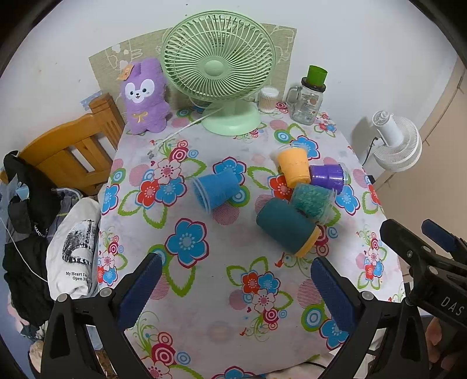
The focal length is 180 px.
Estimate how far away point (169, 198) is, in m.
0.366
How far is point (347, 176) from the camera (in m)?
0.405
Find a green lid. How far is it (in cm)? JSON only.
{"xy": [317, 74], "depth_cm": 34.0}
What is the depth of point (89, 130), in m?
0.420
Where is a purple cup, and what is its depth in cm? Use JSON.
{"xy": [329, 177], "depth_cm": 32.9}
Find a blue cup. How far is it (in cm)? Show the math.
Position in the image: (213, 190)
Edges: (212, 174), (221, 204)
Size in pixels = √((221 - 212)² + (204 - 174)²) = 31 px
Physical size ≈ 5.8 cm
Depth = focal length · physical size / size in pixels = 180 · 5.8 / 31 = 33.7 cm
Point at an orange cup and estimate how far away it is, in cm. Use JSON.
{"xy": [292, 159], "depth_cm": 35.0}
